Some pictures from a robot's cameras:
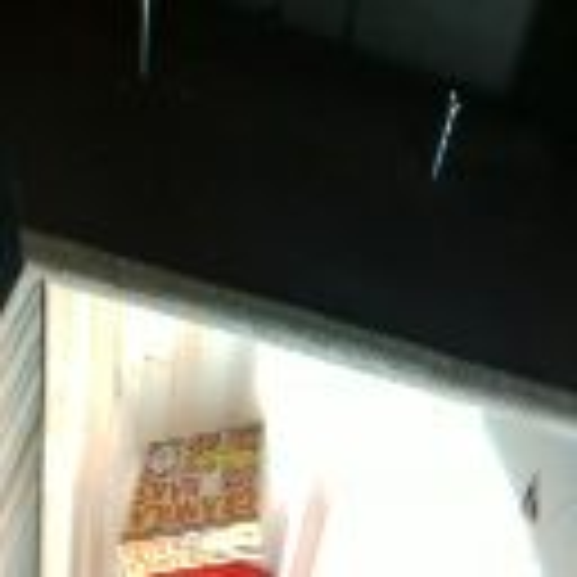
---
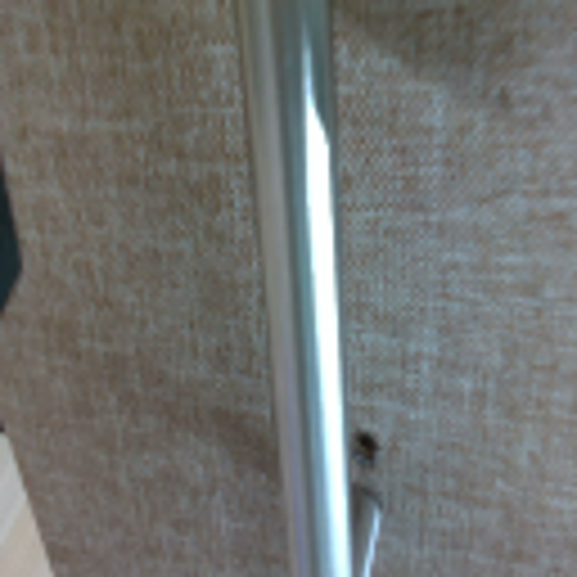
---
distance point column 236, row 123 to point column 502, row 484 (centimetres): 8.2
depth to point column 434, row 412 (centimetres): 12.1
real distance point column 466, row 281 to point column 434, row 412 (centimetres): 2.5
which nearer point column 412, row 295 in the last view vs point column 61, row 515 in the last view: point column 412, row 295 in the last view
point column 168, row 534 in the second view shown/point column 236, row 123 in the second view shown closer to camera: point column 236, row 123 in the second view shown
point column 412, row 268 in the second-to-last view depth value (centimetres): 19.1
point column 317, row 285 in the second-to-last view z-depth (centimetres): 17.1
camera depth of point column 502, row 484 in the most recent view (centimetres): 12.4
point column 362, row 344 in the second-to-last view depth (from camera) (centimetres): 15.9
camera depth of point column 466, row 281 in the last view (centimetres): 10.8
